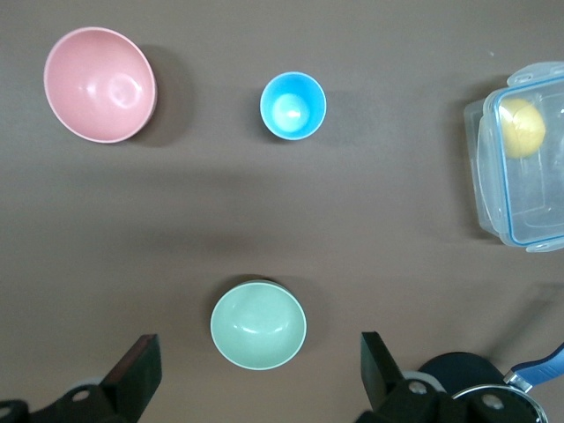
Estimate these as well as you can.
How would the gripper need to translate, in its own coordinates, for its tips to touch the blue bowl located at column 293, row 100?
26 mm to the right; 176 mm up; 323 mm forward
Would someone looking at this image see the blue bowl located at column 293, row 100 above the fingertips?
yes
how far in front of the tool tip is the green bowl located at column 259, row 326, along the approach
346 mm
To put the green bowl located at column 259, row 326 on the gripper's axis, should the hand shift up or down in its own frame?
down
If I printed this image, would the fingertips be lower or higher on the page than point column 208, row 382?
higher
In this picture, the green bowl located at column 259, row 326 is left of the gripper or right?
left
